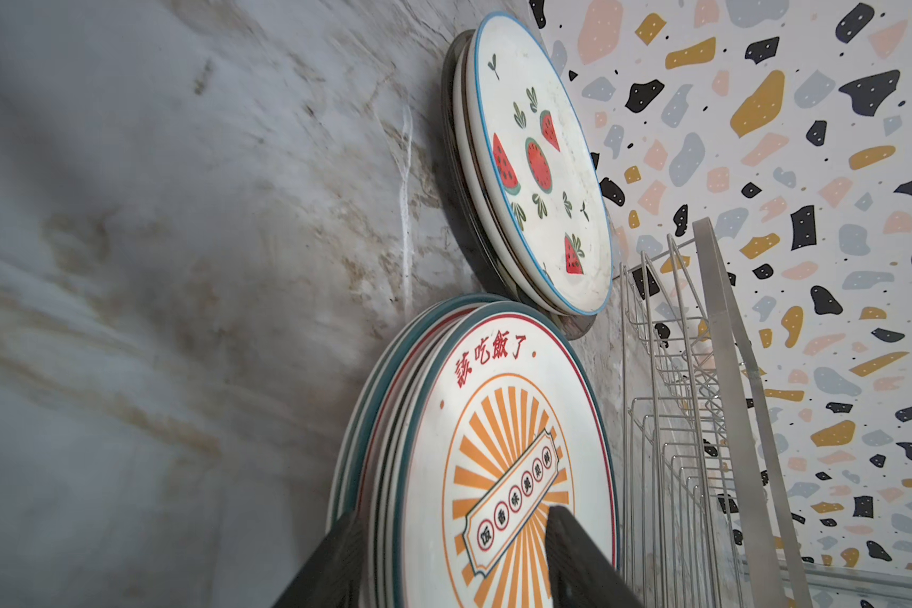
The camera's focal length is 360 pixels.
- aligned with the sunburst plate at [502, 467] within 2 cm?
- no
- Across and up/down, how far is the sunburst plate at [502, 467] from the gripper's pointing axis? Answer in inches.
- It's 1.0 in to the right and 1.9 in down.
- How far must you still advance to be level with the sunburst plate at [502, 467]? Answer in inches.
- Around 2.6 in to go.
